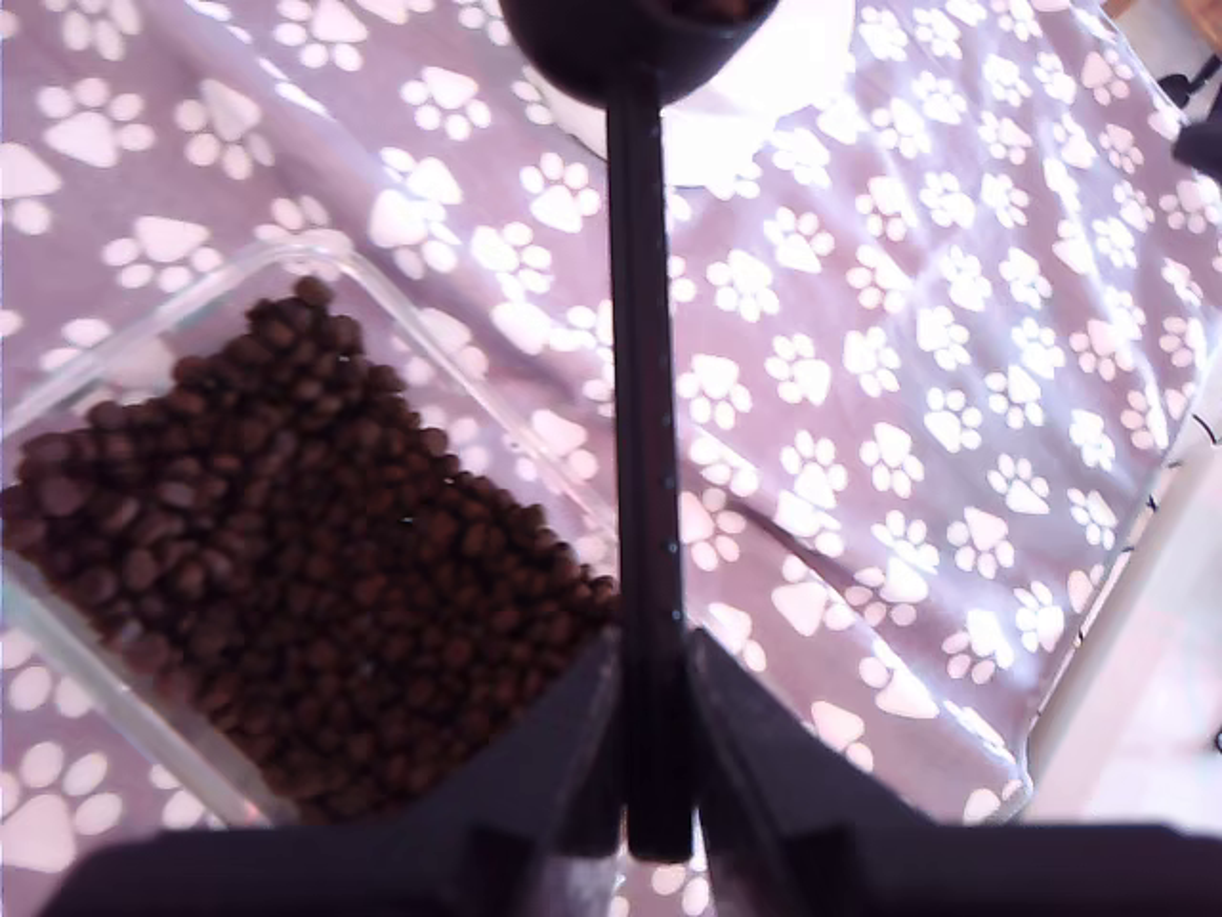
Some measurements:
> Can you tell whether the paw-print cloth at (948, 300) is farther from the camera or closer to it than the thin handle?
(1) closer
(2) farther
(2) farther
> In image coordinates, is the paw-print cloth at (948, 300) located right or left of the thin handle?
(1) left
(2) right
(2) right
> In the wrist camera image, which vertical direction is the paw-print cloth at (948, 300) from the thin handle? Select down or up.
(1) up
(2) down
(1) up
